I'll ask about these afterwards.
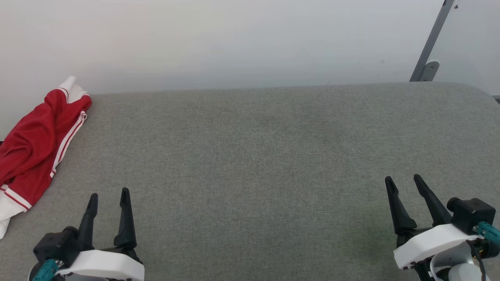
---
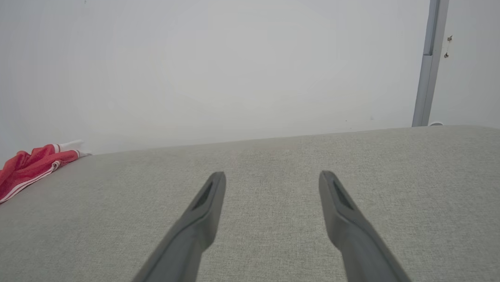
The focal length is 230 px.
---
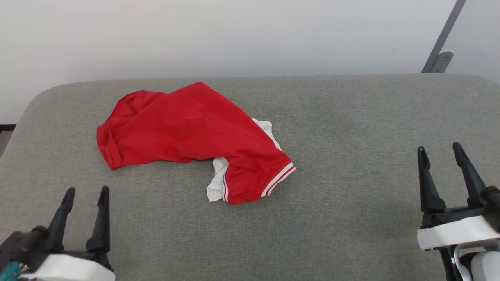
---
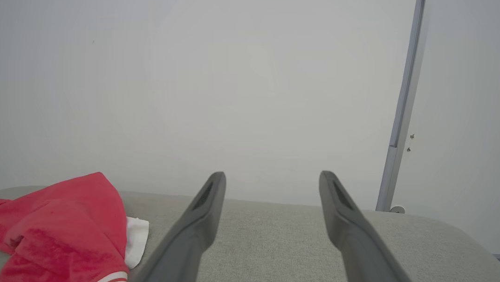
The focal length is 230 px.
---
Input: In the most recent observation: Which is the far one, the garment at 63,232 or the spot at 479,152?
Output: spot at 479,152
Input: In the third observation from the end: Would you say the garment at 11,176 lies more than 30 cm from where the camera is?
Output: yes
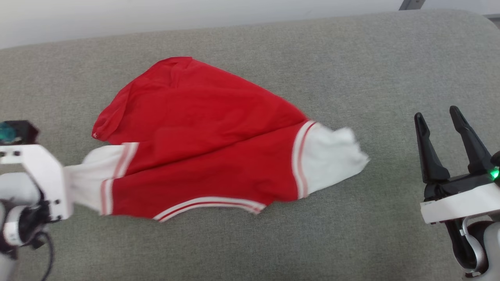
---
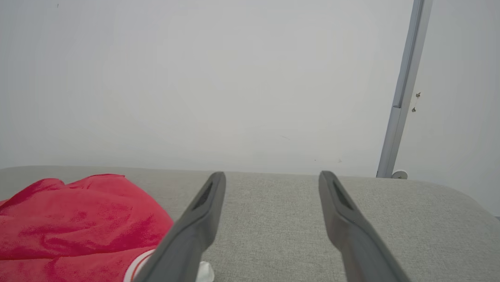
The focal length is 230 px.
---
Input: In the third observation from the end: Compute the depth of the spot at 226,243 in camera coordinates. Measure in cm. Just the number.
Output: 36
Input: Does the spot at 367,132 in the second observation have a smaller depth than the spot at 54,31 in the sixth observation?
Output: yes
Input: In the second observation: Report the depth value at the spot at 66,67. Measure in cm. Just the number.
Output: 65
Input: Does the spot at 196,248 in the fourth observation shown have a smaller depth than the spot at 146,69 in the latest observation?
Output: yes
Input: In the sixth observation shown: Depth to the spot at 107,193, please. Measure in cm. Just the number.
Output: 37
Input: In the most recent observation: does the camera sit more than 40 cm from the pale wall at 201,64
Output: yes
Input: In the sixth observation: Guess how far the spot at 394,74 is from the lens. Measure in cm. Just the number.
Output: 50
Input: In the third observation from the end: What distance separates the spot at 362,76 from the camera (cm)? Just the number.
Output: 54
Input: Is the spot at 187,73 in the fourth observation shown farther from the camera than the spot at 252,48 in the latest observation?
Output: yes
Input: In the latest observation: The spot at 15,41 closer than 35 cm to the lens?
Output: no
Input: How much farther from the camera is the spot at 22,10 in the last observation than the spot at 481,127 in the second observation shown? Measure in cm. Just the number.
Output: 16
